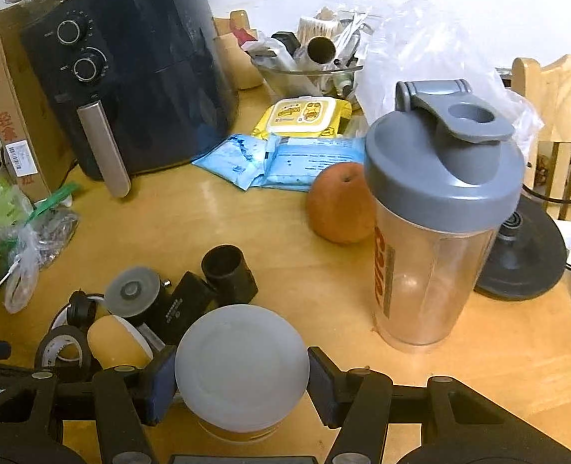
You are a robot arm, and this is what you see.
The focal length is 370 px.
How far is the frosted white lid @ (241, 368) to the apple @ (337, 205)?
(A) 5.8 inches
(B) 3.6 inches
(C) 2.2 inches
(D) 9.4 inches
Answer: D
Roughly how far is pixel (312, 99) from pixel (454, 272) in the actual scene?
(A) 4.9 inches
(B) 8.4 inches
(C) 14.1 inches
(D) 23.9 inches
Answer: C
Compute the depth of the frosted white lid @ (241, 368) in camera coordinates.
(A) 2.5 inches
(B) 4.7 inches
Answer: B
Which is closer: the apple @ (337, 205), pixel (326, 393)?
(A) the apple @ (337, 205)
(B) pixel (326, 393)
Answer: B
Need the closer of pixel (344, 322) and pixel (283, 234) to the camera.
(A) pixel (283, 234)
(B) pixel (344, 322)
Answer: B
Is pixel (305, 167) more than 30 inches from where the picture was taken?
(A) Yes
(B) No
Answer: B
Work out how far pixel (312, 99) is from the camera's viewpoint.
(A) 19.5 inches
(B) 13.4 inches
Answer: A
